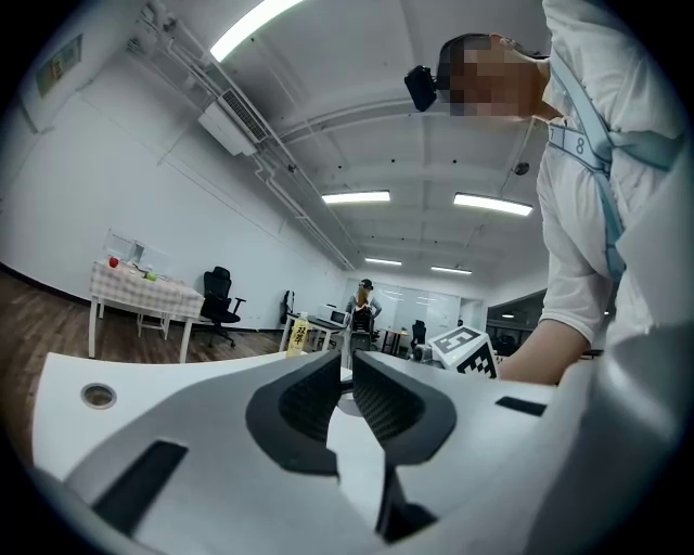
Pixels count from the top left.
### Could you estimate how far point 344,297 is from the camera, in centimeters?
Roughly 609 centimeters

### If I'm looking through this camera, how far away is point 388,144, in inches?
Roughly 87 inches

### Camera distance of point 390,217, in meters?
Roughly 4.21 meters

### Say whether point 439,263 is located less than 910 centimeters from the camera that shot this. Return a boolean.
True

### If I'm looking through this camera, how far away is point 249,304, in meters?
Roughly 3.05 meters

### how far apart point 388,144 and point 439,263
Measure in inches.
Roughly 170 inches

